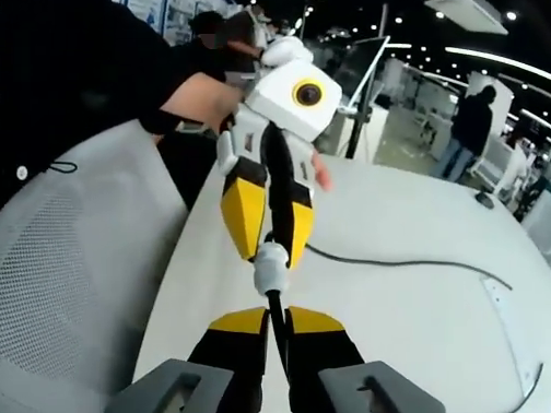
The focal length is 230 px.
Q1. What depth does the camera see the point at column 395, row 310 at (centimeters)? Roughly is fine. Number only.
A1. 27

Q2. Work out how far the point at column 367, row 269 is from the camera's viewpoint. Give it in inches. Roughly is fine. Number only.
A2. 13

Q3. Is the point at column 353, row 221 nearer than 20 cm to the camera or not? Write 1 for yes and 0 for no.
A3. 0

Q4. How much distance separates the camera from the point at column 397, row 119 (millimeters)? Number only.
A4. 4298

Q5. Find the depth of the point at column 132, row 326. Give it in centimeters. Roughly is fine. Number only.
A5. 22

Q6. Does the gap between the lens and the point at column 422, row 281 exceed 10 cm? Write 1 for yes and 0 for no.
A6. 1

